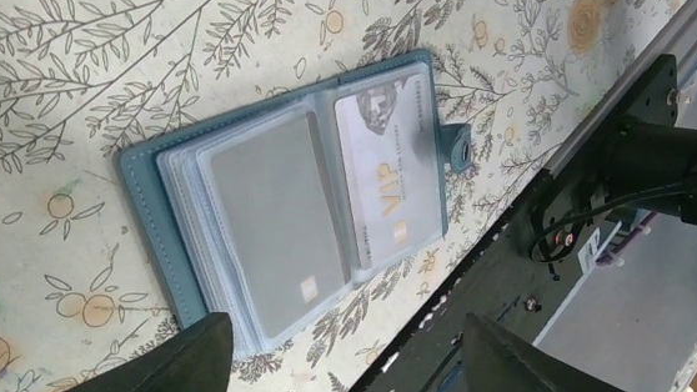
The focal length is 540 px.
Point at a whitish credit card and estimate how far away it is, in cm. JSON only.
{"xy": [382, 115], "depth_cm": 24.7}
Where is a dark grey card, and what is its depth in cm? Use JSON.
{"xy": [267, 171], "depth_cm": 21.4}
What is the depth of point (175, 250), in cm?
20.5
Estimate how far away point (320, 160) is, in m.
0.231
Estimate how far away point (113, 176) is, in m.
0.190
